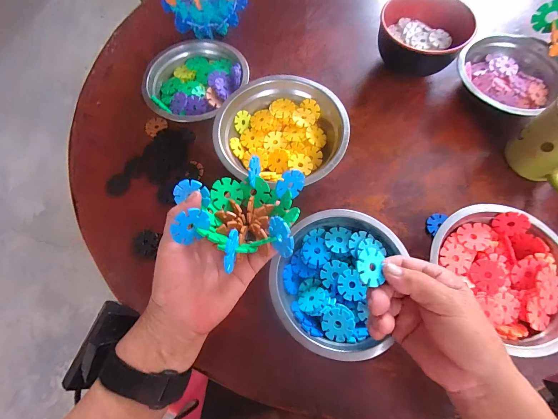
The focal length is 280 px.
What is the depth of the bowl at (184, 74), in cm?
40.6
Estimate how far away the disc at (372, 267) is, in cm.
23.8
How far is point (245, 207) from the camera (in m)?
0.225
